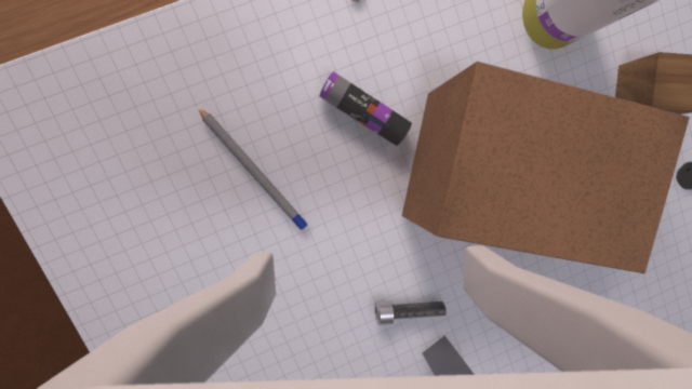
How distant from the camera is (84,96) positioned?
0.673 ft

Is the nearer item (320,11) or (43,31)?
(320,11)

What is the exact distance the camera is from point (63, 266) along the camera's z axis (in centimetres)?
21.4

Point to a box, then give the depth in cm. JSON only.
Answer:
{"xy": [543, 168], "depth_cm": 16.9}

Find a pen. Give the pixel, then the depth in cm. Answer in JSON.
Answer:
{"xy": [252, 169], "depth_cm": 21.5}

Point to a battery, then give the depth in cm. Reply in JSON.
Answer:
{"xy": [364, 108], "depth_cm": 20.6}

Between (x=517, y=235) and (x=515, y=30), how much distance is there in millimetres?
173

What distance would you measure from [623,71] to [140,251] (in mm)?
420

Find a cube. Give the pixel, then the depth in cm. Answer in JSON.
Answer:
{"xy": [446, 359], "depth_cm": 23.1}

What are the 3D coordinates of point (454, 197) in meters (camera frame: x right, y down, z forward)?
(0.063, 0.002, 0.165)

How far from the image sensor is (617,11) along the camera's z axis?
0.592 feet

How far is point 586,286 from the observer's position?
0.26 metres

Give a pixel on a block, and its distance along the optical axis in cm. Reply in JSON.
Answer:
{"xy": [657, 81], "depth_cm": 21.8}

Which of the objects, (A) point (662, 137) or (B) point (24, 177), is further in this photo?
(B) point (24, 177)

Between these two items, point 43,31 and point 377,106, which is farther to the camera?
point 43,31

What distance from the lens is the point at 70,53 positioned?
0.661ft

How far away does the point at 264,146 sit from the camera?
0.22 metres

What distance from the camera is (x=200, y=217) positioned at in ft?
0.73

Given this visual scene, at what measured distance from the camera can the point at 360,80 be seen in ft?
0.73

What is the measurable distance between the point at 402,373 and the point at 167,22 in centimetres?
33.7

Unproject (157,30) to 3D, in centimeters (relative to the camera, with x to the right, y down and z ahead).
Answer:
(-13.6, -11.8, 20.6)

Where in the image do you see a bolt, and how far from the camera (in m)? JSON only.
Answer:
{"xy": [407, 310], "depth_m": 0.232}

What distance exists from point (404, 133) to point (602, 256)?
0.15 meters
